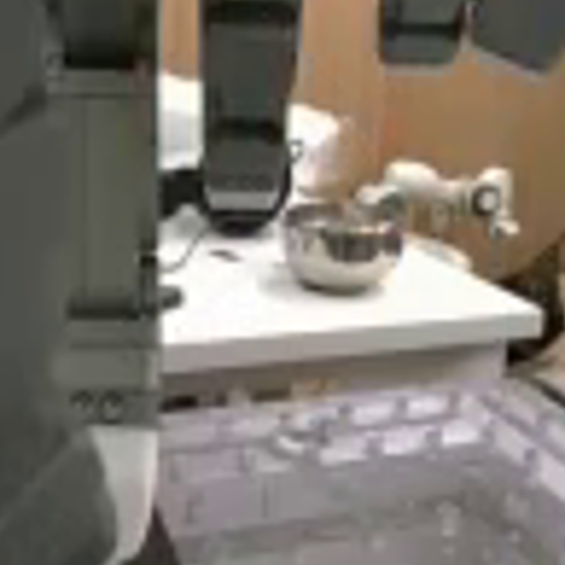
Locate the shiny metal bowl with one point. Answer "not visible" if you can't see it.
x=340, y=253

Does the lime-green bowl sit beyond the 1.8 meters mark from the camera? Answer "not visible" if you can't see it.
not visible

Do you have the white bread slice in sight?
No.

